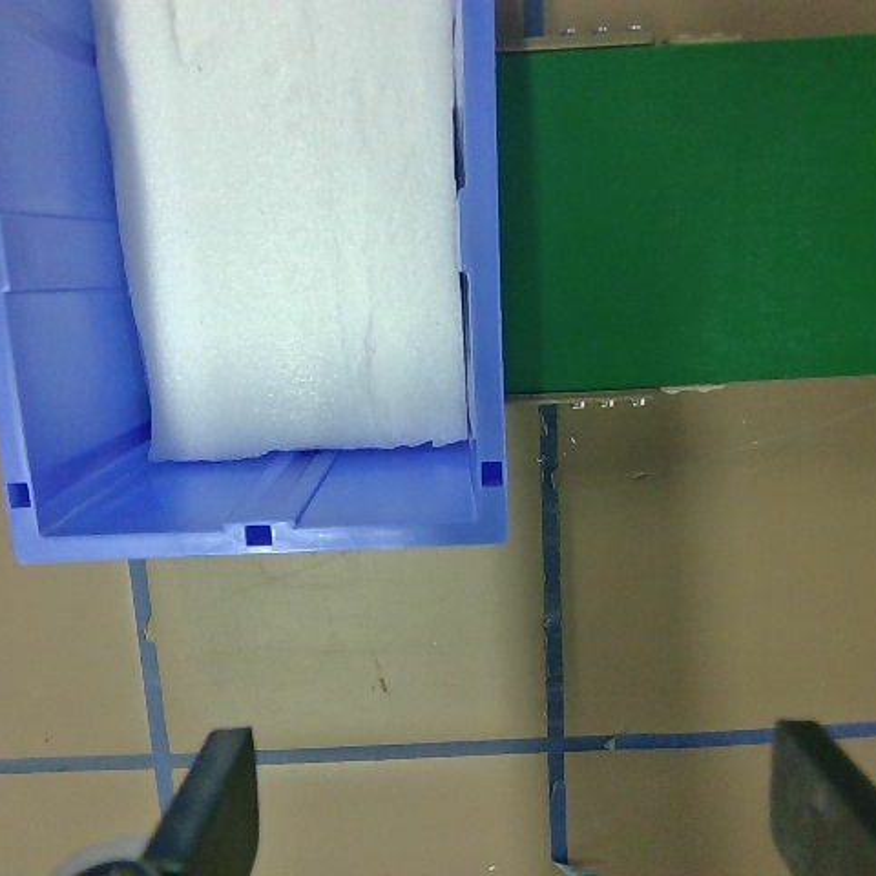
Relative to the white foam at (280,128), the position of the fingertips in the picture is lower.
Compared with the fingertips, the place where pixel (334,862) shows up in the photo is lower.
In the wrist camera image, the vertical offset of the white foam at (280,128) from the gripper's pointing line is 17.9cm up.
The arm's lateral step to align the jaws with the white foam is 9.2cm to the left.
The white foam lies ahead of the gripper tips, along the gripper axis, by 27.0cm.
